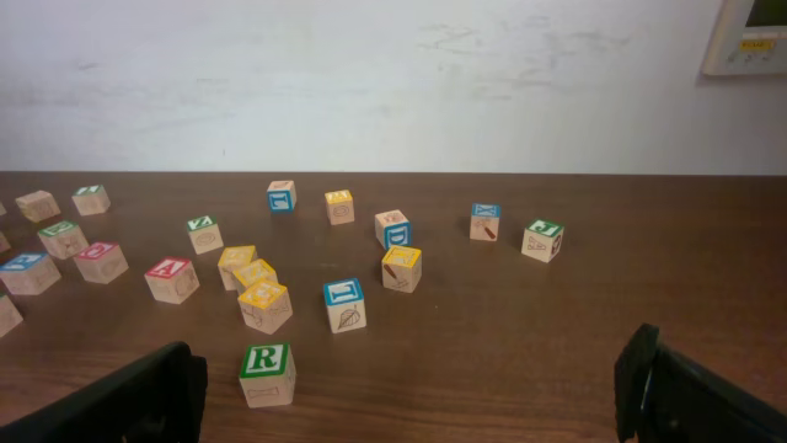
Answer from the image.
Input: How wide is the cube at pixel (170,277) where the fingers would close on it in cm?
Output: Somewhere near 4.7 cm.
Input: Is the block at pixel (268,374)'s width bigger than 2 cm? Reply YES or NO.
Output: YES
